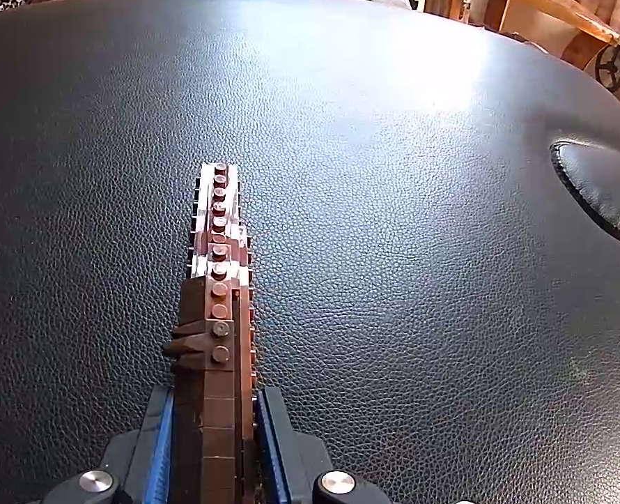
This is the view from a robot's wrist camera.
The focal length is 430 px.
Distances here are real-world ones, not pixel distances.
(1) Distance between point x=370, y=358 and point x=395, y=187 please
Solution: roughly 9.5 cm
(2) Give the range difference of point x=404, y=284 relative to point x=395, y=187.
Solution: roughly -3.8 cm
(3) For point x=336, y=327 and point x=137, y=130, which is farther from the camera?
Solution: point x=137, y=130
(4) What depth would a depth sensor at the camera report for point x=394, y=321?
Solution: roughly 16.0 cm
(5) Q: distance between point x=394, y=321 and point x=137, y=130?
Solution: roughly 16.1 cm
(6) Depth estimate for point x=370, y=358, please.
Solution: roughly 14.9 cm
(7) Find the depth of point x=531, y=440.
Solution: roughly 13.8 cm
